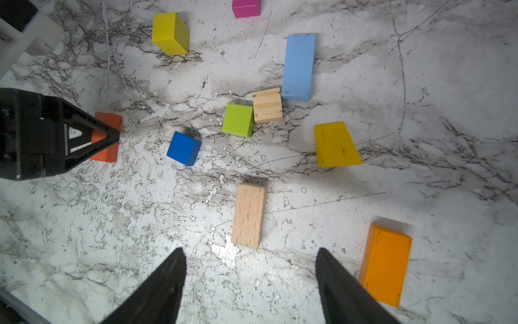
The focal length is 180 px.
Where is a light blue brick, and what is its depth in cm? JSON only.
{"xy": [298, 67], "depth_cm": 18.4}
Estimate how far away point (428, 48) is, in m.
0.171
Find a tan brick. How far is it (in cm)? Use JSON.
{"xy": [249, 216], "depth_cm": 18.6}
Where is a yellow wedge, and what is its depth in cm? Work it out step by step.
Location: (336, 144)
Edges: (316, 146), (353, 143)
Apparent size = sqrt((353 - 316)^2 + (146 - 143)^2) = 37 px
Actual size ≈ 3.2 cm
Distance from the camera = focal length * actual size / apparent size = 180 * 3.2 / 37 = 15.6 cm
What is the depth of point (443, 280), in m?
0.160
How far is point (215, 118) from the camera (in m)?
0.217
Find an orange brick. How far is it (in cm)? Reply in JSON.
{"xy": [385, 265], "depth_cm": 15.8}
